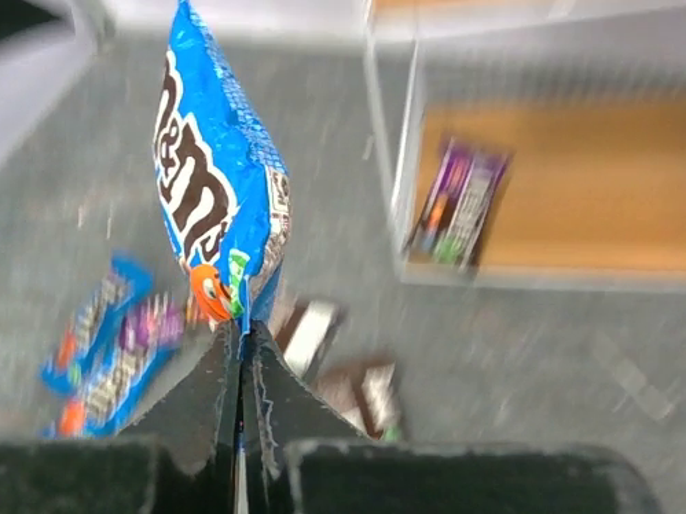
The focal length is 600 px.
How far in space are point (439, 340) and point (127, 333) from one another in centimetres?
26.5

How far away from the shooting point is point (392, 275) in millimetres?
520

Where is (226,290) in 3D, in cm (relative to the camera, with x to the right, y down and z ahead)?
(-2.9, 0.8, 14.2)

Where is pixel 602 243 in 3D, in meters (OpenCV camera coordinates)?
(0.195, -0.010, 0.490)

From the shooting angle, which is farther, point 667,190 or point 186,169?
point 667,190

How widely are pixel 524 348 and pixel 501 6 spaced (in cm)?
25.2

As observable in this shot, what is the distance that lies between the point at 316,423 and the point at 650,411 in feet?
1.339

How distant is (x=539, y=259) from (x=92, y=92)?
0.607 meters

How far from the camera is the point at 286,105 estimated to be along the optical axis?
674mm

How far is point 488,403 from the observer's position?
445 mm

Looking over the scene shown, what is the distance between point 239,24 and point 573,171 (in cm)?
47.7

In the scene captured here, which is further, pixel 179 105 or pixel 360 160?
pixel 360 160

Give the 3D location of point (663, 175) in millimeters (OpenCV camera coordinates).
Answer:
(251, -65, 517)

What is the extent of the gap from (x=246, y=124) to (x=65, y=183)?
60.7 cm

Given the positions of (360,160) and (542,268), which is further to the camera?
(360,160)

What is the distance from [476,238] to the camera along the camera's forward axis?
1.630 ft

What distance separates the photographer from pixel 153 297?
53.7cm

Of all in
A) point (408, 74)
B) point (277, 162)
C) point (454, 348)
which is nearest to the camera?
point (277, 162)

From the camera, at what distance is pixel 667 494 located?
396mm

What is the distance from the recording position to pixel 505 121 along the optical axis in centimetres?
58.2

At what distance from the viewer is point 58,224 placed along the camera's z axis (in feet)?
2.080

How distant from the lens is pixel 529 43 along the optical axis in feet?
2.146

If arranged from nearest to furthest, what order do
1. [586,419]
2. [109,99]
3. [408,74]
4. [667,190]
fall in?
[586,419], [667,190], [408,74], [109,99]
